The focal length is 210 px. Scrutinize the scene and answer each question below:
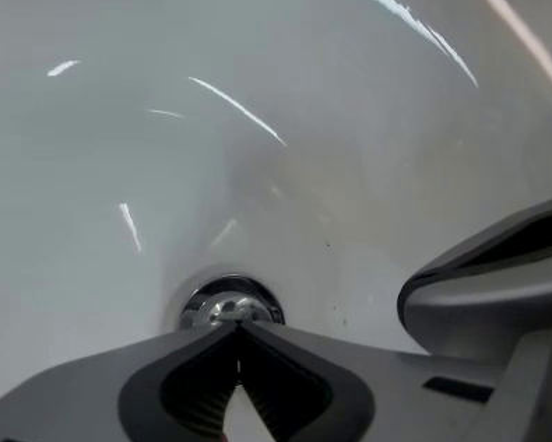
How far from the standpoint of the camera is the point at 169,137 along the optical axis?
95mm

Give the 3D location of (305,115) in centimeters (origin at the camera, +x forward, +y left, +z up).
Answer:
(12.8, -2.0, 6.7)

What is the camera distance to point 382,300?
0.540 feet

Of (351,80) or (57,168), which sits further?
(351,80)

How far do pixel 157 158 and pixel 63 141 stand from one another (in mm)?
53

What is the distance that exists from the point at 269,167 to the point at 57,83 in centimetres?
13.3

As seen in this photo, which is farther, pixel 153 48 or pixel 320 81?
pixel 320 81

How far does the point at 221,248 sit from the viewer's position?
0.111 meters

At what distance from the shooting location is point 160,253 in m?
0.095

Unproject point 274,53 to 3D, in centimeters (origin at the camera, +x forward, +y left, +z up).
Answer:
(11.0, -0.3, 10.2)

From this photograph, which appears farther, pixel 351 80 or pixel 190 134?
pixel 351 80

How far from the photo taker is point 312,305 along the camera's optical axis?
0.463 feet

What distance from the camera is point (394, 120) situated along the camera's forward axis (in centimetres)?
15.0

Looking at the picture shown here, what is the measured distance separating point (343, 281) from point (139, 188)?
0.483 ft

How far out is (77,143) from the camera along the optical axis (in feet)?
0.244

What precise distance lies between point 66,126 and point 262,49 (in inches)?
4.73

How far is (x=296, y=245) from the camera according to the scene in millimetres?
136
